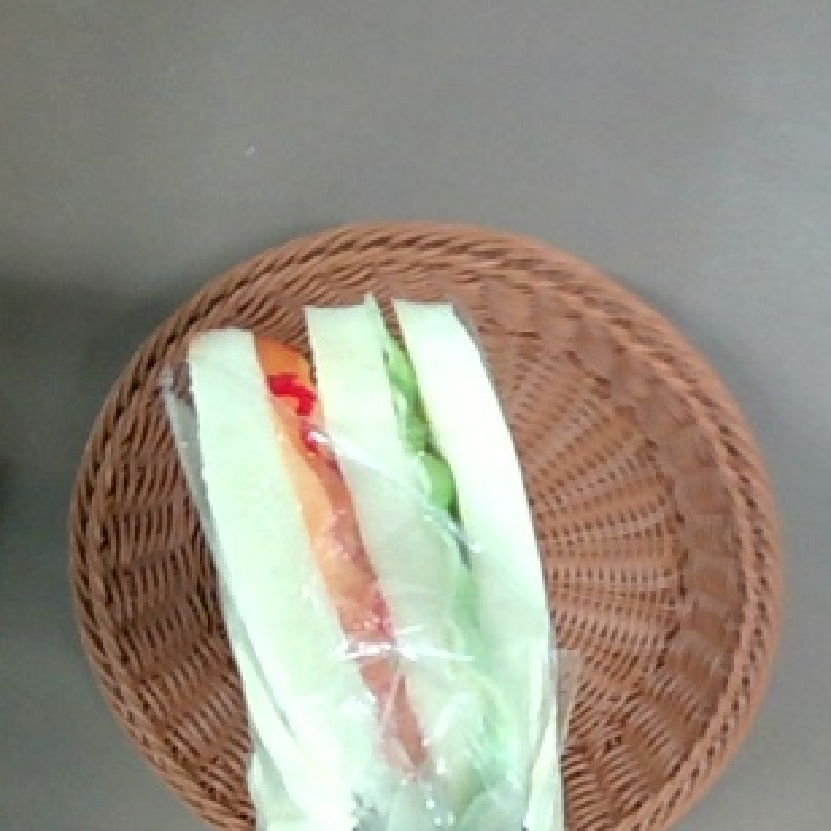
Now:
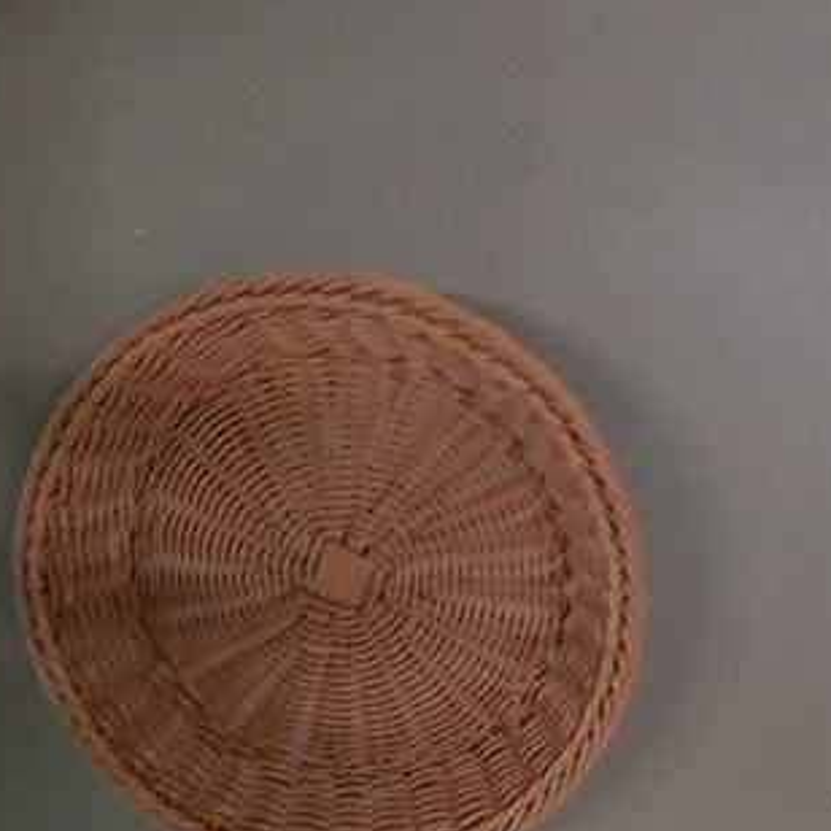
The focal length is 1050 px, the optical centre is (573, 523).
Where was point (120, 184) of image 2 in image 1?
[235, 93]
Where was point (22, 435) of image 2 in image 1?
[86, 364]
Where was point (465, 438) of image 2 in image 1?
[593, 431]
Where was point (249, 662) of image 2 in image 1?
hidden
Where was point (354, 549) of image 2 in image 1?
hidden
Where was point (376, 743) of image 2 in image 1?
hidden
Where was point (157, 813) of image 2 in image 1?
[200, 804]
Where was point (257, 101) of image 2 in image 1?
[408, 19]
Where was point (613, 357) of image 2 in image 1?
[765, 362]
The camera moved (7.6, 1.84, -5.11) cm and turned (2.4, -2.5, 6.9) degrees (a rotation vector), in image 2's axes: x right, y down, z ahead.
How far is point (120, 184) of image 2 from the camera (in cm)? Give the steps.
Same point in image 1: (235, 93)
Lens distortion: small
Corrected for the turn = (235, 93) rotated by (-2.4, 2.5, -6.9) degrees = (245, 188)
Shift in x = 245 − 120 = 125 px
Pixels from centre = 245 − 573 = -328 px
Depth = (focal length × move right − pixels from centre × move ahead) / shift = (1050 × 7.6 − (-328) × (-5.11)) / 125 = (7980 − 1676.08) / 125 = 6303.92 / 125 = 50.4 cm
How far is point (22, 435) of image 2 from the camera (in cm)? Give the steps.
Same point in image 1: (86, 364)
Lens distortion: small
Corrected for the turn = (86, 364) rotated by (-2.4, 2.5, -6.9) degrees = (130, 467)
Shift in x = 130 − 22 = 108 px
Pixels from centre = 130 − 573 = -443 px
Depth = (focal length × move right − pixels from centre × move ahead) / shift = (1050 × 7.6 − (-443) × (-5.11)) / 108 = (7980 − 2263.73) / 108 = 5716.27 / 108 = 52.9 cm
